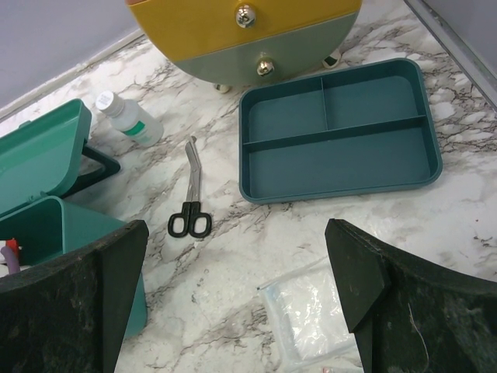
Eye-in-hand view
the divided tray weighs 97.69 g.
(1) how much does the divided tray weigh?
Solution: the divided tray weighs 97.69 g.
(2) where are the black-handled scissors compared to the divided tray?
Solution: to the left of it
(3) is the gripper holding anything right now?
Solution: no, its jaws are open and it isn't holding anything.
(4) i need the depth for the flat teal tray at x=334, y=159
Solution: 0.37 meters
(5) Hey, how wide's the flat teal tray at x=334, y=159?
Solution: 0.22 meters
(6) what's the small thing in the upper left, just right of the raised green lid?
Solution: white bottle with a green label
